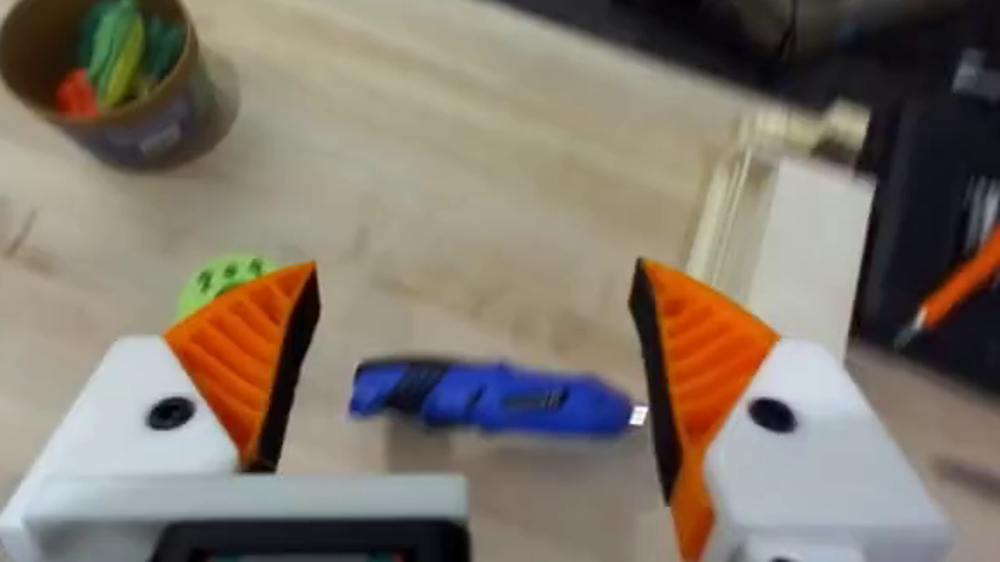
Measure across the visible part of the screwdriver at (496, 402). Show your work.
Real size ≈ 4.9 cm
Edges: (495, 432), (499, 363)
Size in the image = √((499 − 495)² + (432 − 363)²) = 69 px
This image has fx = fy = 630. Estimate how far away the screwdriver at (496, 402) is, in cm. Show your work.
Depth = focal length × real size / size in the image = 630 × 4.9 / 69 = 44.7 cm
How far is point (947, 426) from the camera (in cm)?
49.4
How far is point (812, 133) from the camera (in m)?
0.538
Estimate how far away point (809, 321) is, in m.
0.466
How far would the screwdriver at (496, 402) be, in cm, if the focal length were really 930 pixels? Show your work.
Depth = focal length × real size / size in the image = 930 × 4.9 / 69 = 66.0 cm
